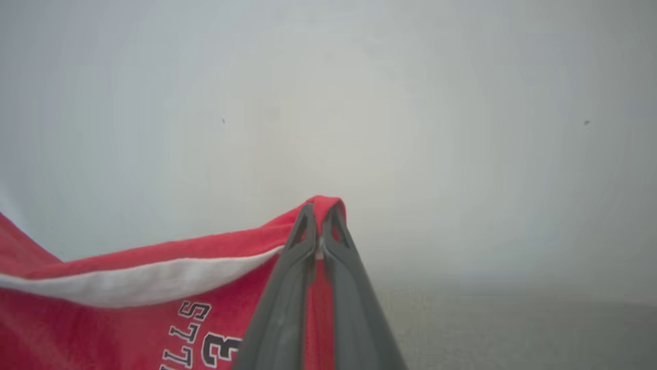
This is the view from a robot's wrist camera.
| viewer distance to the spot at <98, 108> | 543 millimetres |
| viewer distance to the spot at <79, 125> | 575 millimetres |
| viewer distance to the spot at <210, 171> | 516 millimetres |
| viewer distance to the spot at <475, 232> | 413 millimetres |
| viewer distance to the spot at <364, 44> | 367 millimetres |
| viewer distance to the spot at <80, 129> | 579 millimetres |
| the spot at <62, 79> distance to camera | 544 millimetres |
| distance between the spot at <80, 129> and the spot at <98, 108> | 97 millimetres |
